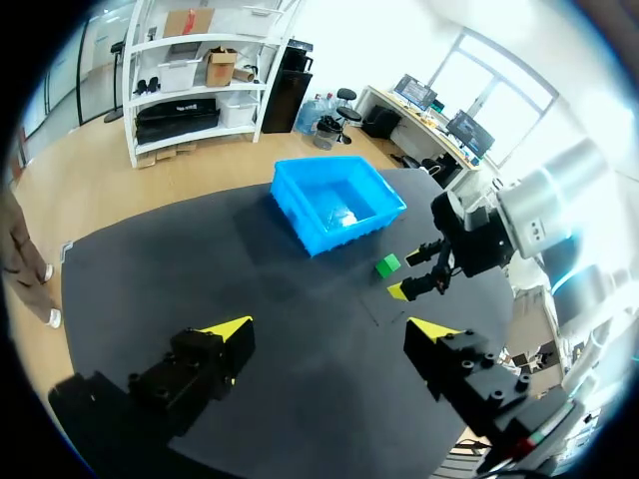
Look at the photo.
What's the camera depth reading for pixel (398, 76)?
2.1 m
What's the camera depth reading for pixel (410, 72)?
2.1 m
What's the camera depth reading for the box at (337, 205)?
0.4 m
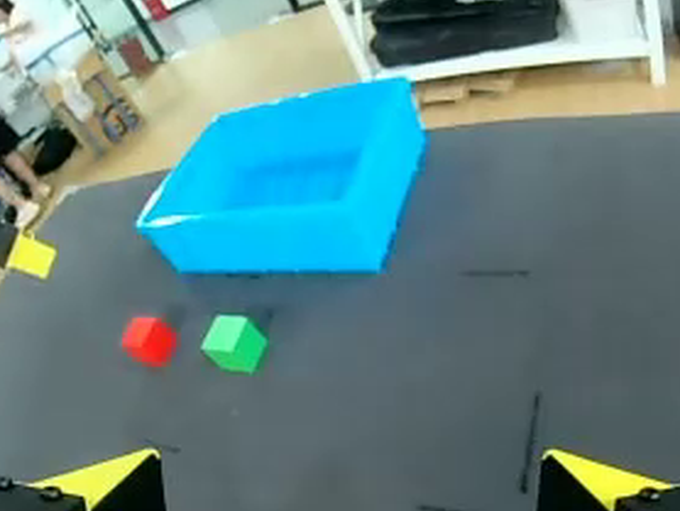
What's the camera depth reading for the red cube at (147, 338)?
0.4 m
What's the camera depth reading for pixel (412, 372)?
0.3 m
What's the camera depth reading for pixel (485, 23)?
1.7 m
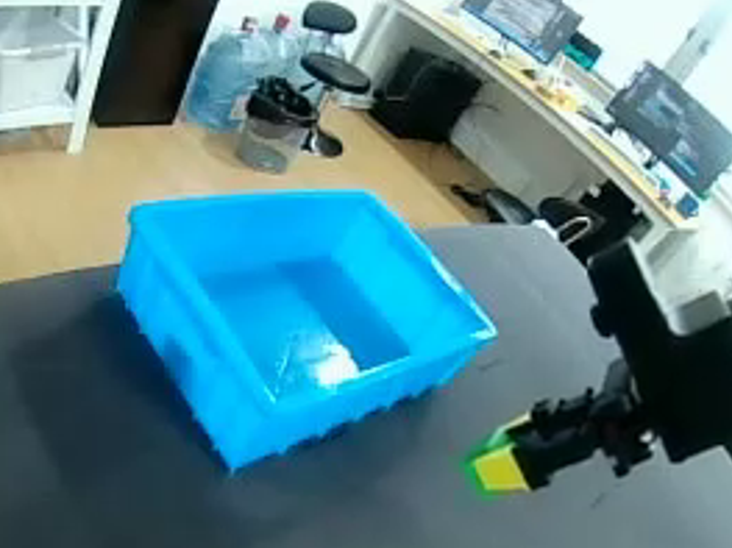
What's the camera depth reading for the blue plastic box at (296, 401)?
0.3 m
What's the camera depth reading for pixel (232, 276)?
0.4 m
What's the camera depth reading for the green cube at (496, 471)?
0.3 m
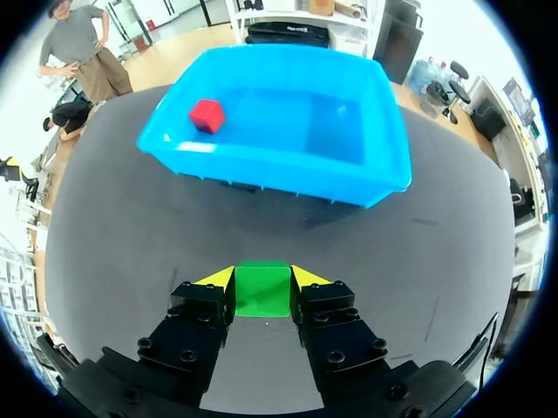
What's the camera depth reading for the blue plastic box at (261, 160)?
0.1 m
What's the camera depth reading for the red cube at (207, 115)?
0.2 m
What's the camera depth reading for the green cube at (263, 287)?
0.1 m
